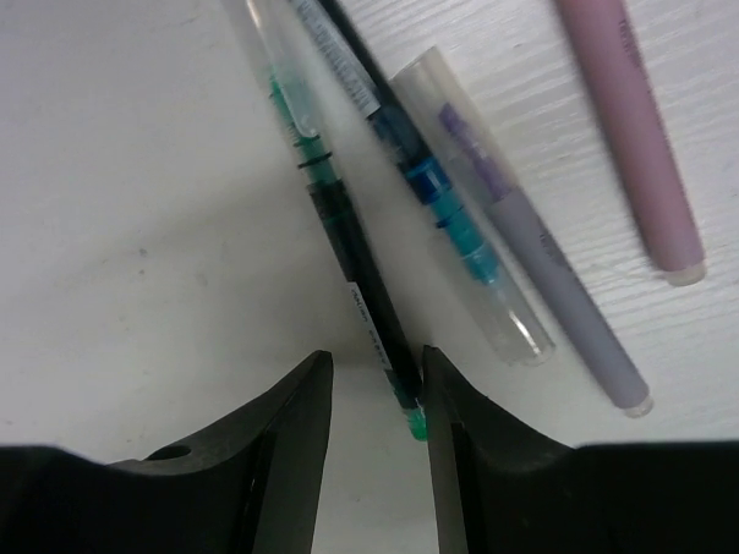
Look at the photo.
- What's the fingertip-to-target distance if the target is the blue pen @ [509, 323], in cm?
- about 4.2cm
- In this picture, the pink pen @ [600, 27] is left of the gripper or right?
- right
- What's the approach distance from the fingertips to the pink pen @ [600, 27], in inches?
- about 1.3in
